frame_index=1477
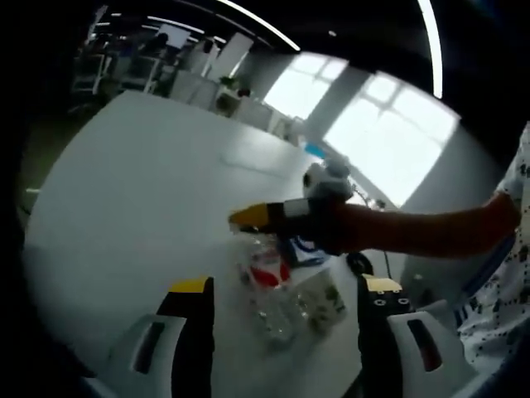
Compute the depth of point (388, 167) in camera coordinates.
2.20 metres.
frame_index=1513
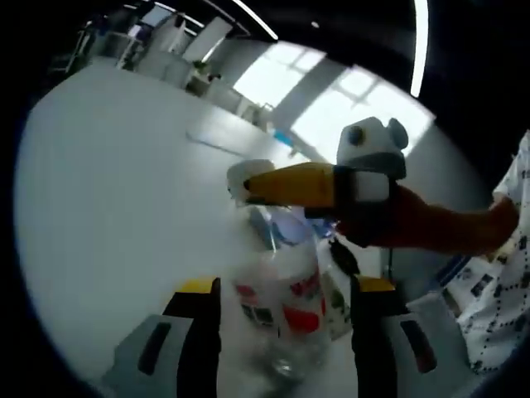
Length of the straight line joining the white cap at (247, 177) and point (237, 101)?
1.78 metres.
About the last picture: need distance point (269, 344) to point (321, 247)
0.29 metres.
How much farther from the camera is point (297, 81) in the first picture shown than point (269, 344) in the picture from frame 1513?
3.13 metres.
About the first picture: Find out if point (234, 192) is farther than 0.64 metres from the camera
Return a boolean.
False
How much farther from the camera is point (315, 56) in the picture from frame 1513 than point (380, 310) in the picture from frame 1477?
2.51 metres.
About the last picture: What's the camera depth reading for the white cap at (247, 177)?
0.10 metres.
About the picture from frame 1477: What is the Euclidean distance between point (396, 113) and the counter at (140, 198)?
3.07 metres.
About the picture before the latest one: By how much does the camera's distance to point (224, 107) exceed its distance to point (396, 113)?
1.60 metres.
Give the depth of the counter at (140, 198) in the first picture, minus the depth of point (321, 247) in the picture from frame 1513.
-0.18 metres.
